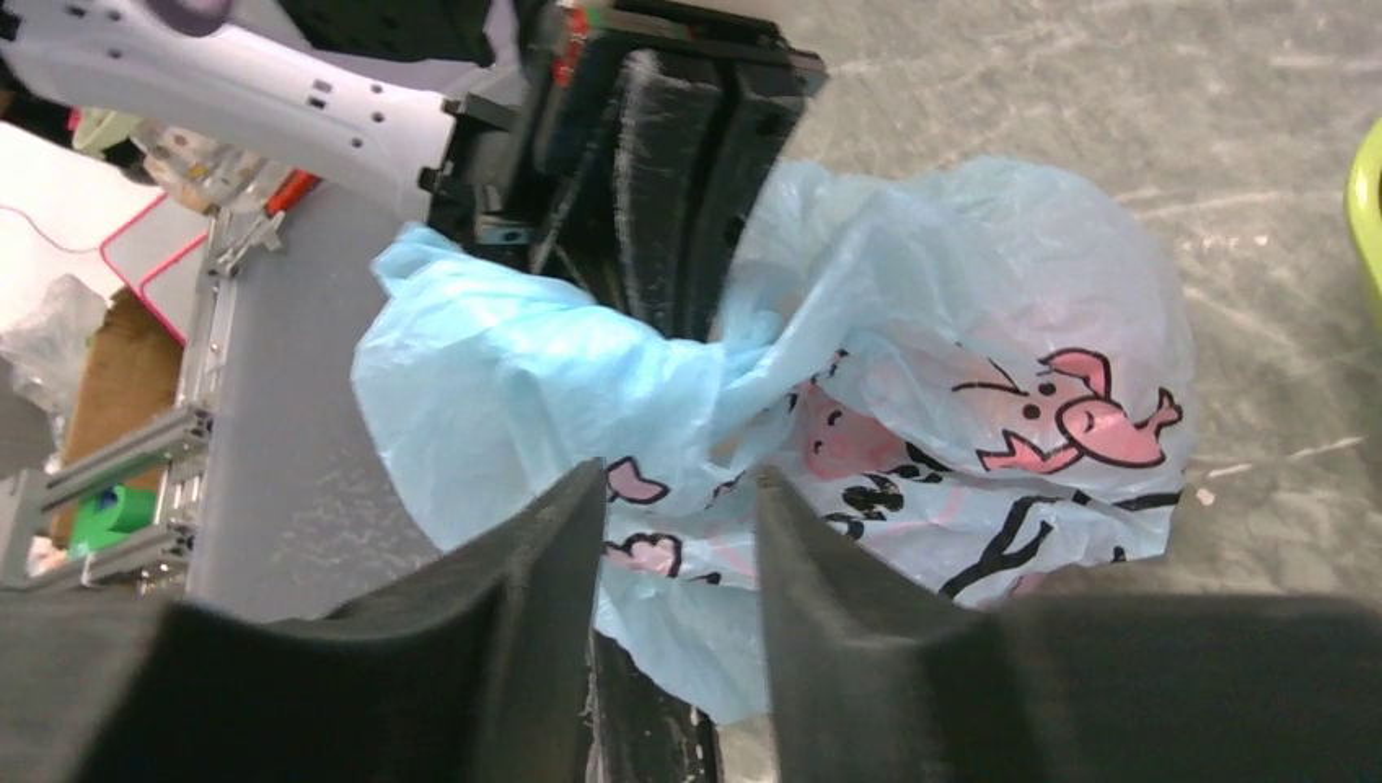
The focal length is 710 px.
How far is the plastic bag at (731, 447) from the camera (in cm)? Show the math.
Actual span ≈ 27.6 cm
Opposite edges: (404, 502), (1191, 370)
Span in the image = √((1191 − 404)² + (502 − 370)²) = 798 px
Depth = focal length × actual span ÷ span in the image = 710 × 27.6 ÷ 798 = 24.6 cm
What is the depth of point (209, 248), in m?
0.831
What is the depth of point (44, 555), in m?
0.802
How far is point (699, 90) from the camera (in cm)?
17.1
